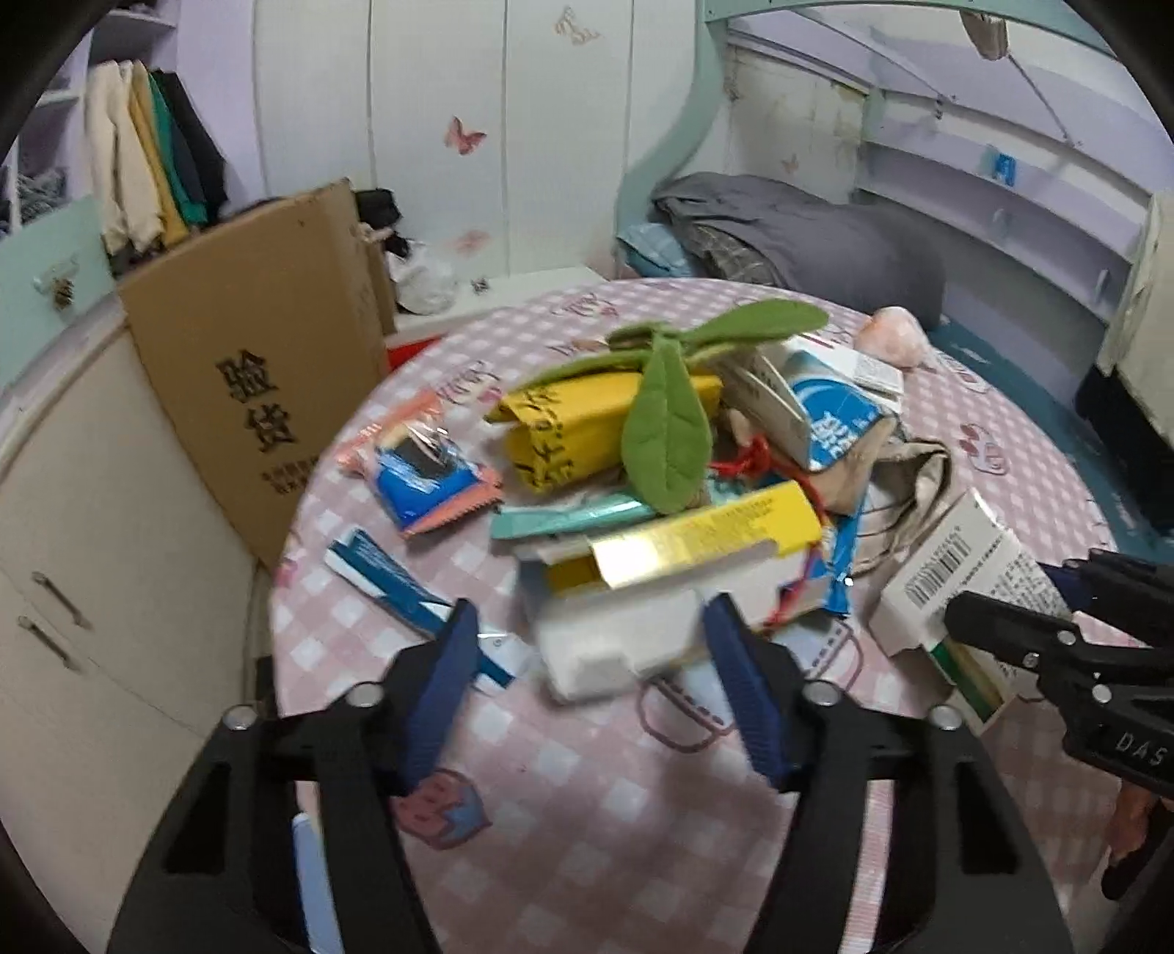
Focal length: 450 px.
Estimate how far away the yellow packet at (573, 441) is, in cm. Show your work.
Physical span ~ 4.1 cm
Edges: (560, 381), (582, 479)
Apparent span = sqrt((582 - 560)**2 + (479 - 381)**2) = 100 px
Distance = focal length * physical span / apparent span = 450 * 4.1 / 100 = 18.4 cm
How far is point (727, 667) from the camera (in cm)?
9.6
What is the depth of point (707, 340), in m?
0.18
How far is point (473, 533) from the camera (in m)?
0.18
